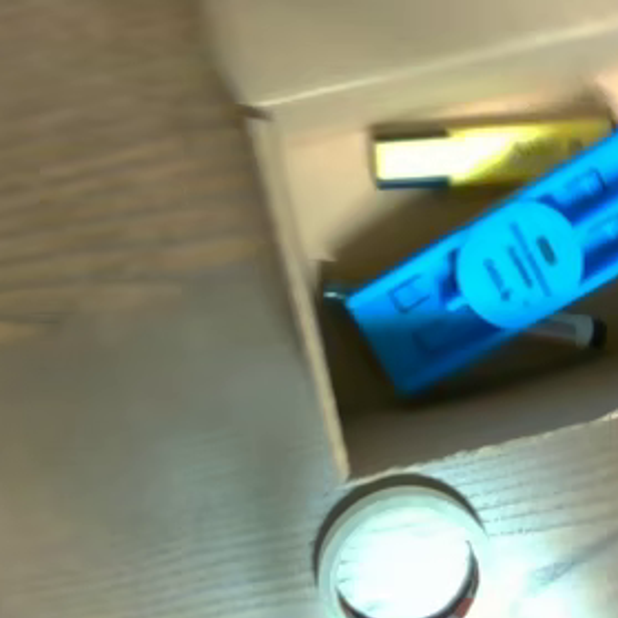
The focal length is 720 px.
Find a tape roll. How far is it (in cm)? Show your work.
Position in the image: (419, 501)
Edge pixels: (320, 550), (480, 578)
Size in pixels = √((480 − 320)² + (578 − 550)²) = 162 px
Physical size ≈ 8.8 cm
Distance from the camera = focal length × physical size / size in pixels = 720 × 8.8 / 162 = 39.1 cm
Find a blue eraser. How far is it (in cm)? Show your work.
Position in the image: (592, 218)
Edge pixels: (489, 213), (549, 314)
Size in pixels = √((549 − 489)² + (314 − 213)²) = 117 px
Physical size ≈ 5.0 cm
Distance from the camera = focal length × physical size / size in pixels = 720 × 5.0 / 117 = 30.8 cm
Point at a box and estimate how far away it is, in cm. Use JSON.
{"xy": [340, 63], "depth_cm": 23.5}
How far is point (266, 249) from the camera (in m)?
0.342
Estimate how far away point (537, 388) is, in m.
0.320
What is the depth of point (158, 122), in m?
0.327
